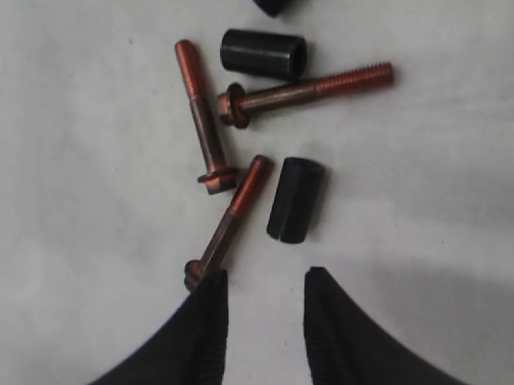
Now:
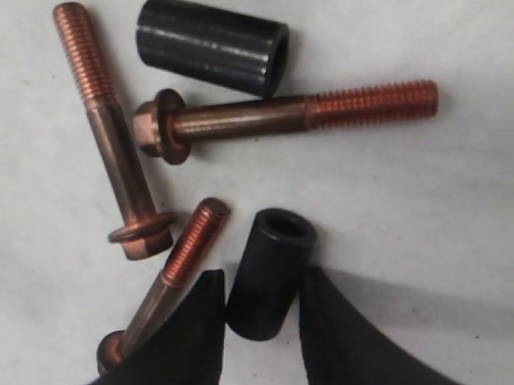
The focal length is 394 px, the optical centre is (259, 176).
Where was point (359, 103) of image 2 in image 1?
[346, 80]
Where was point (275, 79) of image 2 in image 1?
[298, 71]
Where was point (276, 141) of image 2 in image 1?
[303, 116]
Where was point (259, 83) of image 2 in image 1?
[287, 72]
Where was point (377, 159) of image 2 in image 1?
[367, 122]
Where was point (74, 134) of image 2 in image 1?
[180, 123]
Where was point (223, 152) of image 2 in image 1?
[270, 126]
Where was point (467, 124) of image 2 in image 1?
[423, 93]
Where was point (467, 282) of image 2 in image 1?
[436, 206]
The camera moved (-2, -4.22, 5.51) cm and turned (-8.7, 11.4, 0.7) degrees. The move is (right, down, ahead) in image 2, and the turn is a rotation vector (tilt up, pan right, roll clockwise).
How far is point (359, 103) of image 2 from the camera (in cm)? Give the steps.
Match in image 1: (346, 80)
Lens distortion: small
Corrected for the turn = (346, 80) rotated by (8.7, -11.4, -0.7) degrees = (267, 16)
Parallax in x = 267 − 359 = -92 px
Pixels from centre = 267 − 259 = 8 px
Depth = (focal length × move right − pixels from centre × move ahead) ÷ parallax = (394 × (-2) − 8 × 5.51) ÷ (-92) = (-788 − 44.08) ÷ (-92) = -832.08 ÷ (-92) = 9.0 cm
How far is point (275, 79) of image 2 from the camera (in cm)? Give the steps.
Match in image 1: (298, 71)
Lens distortion: small
Corrected for the turn = (298, 71) rotated by (8.7, -11.4, -0.7) degrees = (217, 3)
Parallax in y = 3 − 79 = -76 px
Pixels from centre = 3 − 176 = -173 px
Depth = (focal length × move down − pixels from centre × move ahead) ÷ parallax = (394 × (-4.22) − (-173) × 5.51) ÷ (-76) = (-1662.68 − (-953.23)) ÷ (-76) = -709.45 ÷ (-76) = 9.3 cm
